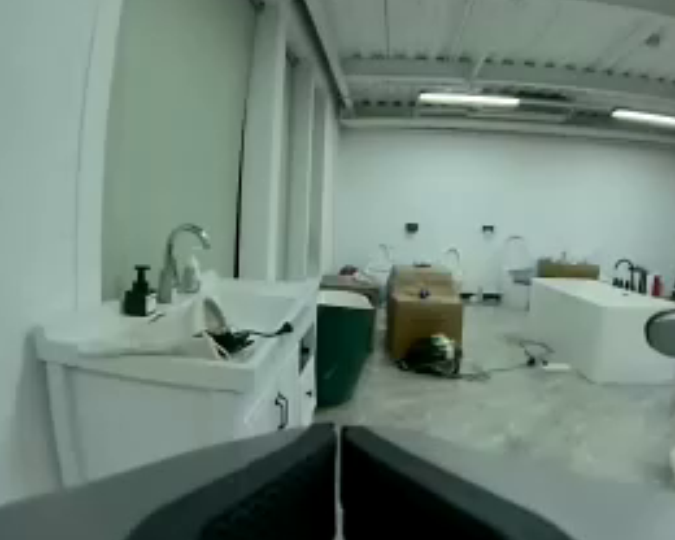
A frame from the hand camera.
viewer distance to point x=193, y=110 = 172.7 cm.
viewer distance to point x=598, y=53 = 332.5 cm.
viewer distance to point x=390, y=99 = 470.8 cm.
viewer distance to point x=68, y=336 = 78.3 cm.
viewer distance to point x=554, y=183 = 483.7 cm.
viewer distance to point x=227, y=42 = 201.6 cm.
